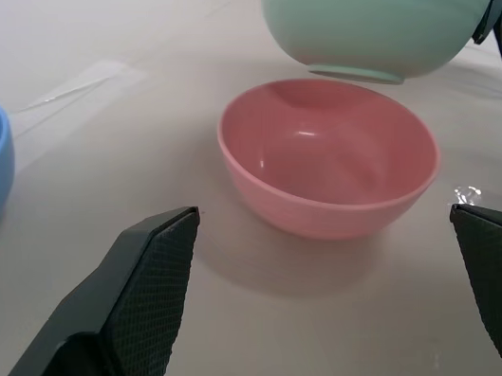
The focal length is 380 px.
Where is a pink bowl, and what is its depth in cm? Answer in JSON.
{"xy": [330, 159], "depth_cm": 28.1}
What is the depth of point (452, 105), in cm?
37.9
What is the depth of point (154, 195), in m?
0.246
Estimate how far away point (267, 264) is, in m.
0.212
